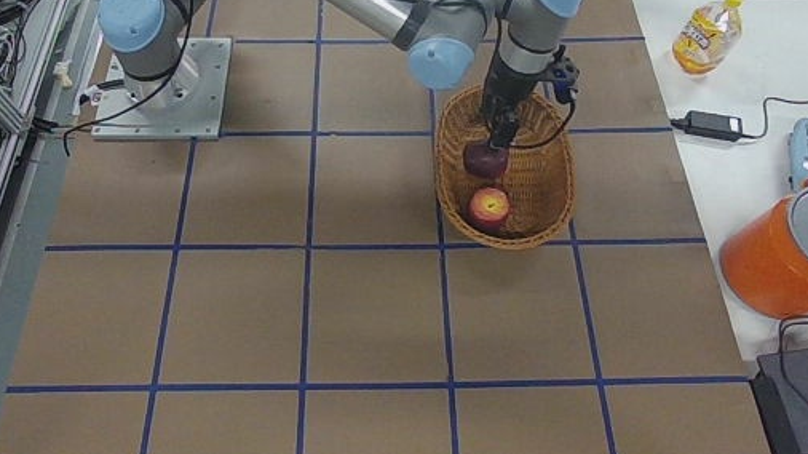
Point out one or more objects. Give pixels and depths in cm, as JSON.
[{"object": "black power adapter", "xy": [717, 127], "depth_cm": 126.0}, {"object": "orange juice bottle", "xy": [712, 29], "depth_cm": 125.9}]
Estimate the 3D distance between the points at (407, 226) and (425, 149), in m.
0.16
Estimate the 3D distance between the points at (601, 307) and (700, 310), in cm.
16.6
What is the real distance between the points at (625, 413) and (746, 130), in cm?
70.2
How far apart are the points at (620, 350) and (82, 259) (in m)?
0.94
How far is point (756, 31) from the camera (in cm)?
140.0
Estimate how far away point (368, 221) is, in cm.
108.4
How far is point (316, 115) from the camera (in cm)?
120.1
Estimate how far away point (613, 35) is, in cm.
129.8
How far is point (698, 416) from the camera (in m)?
0.92
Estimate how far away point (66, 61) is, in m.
2.27
